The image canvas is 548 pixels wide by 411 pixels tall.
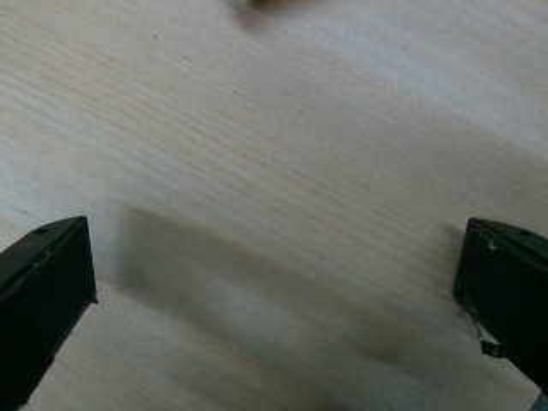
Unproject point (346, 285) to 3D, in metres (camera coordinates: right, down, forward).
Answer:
(0.020, 0.022, 0.105)

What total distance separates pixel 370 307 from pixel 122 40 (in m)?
0.10

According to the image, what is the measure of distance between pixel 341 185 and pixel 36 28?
0.316 feet

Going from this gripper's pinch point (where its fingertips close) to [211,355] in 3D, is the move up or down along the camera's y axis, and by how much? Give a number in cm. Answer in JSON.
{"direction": "down", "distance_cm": 3.7}

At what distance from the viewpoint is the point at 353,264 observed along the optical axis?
0.342 ft

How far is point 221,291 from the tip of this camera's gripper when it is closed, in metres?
0.02

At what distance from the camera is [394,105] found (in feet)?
0.33

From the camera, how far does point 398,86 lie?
0.333 feet

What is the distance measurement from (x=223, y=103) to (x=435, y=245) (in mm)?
69

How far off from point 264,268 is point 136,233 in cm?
3.8

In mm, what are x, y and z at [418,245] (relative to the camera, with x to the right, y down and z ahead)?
(39, 11, 104)

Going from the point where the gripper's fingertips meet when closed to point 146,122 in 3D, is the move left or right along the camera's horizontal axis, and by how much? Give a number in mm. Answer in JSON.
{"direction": "left", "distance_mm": 34}

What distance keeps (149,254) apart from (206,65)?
5.5cm

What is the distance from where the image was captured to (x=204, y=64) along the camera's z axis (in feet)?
0.33

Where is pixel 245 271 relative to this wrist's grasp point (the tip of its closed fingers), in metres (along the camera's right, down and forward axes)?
(-0.006, 0.012, -0.009)

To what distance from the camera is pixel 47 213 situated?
102mm

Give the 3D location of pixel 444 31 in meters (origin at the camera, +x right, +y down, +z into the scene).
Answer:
(0.044, -0.045, 0.101)

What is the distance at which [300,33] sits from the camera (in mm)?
100

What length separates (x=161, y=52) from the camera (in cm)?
10.0

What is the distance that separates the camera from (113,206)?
0.335ft

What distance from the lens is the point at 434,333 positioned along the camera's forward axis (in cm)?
10.6

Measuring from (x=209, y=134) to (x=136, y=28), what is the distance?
0.118ft
